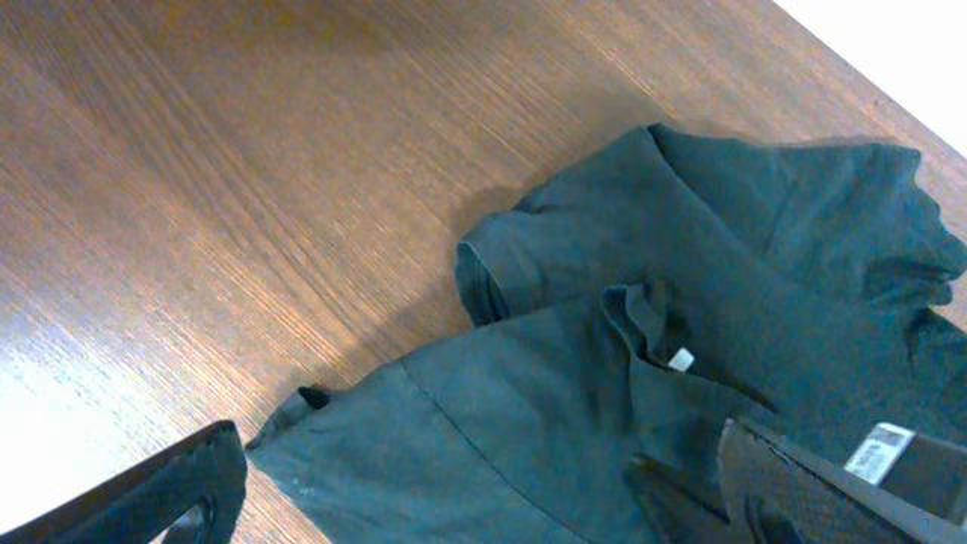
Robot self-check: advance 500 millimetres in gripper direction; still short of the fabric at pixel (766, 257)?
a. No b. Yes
a. No
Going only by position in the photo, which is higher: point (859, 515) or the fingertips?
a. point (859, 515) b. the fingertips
b. the fingertips
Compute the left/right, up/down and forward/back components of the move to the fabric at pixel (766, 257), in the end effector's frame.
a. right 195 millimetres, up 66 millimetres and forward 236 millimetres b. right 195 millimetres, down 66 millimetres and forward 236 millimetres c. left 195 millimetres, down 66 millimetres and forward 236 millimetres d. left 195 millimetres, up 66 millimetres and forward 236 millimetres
b. right 195 millimetres, down 66 millimetres and forward 236 millimetres
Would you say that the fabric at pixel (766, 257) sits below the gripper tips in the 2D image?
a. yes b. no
b. no
